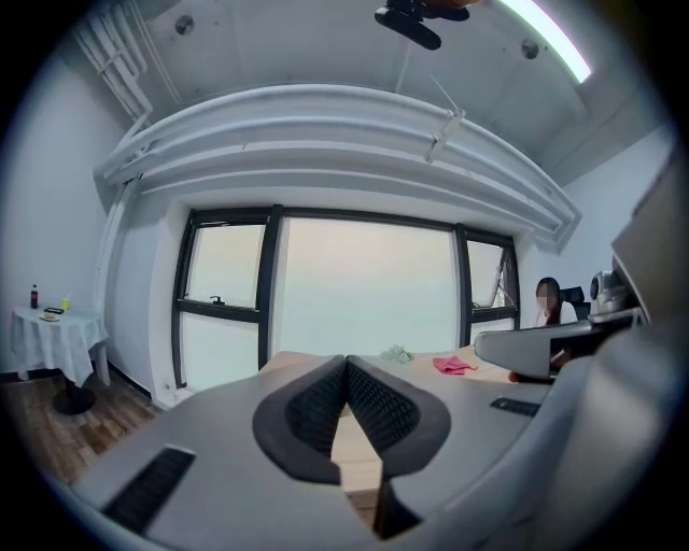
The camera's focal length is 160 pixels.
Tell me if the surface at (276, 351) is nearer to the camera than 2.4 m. Yes.
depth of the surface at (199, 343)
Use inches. 40.1 in.
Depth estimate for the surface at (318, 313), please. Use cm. 117.0 cm.
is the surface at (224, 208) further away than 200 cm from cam No.
